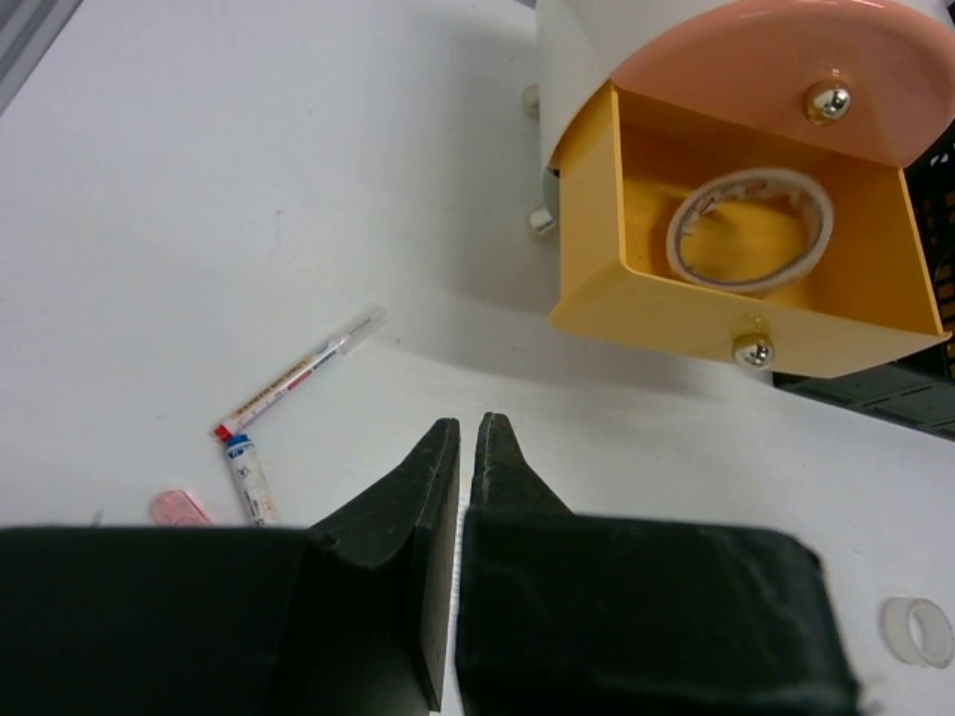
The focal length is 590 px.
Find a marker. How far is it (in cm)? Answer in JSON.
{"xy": [343, 342], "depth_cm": 39.1}
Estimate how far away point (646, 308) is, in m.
0.304
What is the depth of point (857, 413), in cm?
52.5
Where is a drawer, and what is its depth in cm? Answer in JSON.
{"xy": [634, 155], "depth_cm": 39.5}
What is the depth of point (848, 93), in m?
0.299
